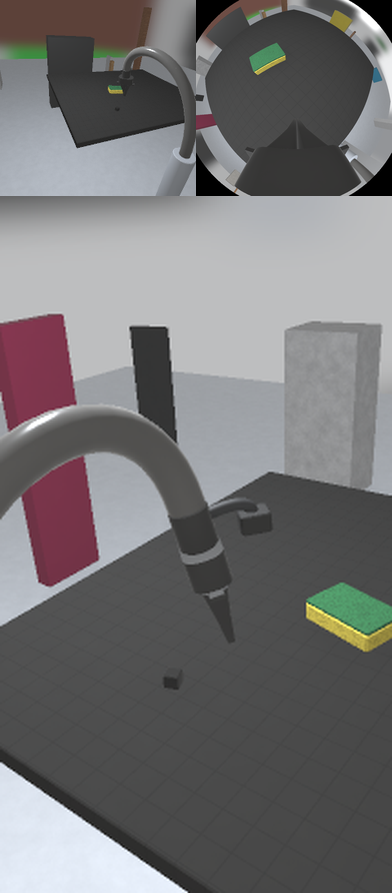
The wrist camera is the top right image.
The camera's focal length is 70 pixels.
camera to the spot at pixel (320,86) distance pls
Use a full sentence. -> The distance between the lens and the spot at pixel (320,86) is 21.6 centimetres.
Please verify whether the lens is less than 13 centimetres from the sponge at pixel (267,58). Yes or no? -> no
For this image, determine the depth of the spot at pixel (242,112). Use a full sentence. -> The photo places the spot at pixel (242,112) at a depth of 20.2 centimetres.
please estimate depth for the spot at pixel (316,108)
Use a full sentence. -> As far as I can tell, the spot at pixel (316,108) is 21.0 centimetres from the camera.
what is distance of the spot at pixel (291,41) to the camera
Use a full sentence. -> The spot at pixel (291,41) appears at a camera distance of 22.8 centimetres.
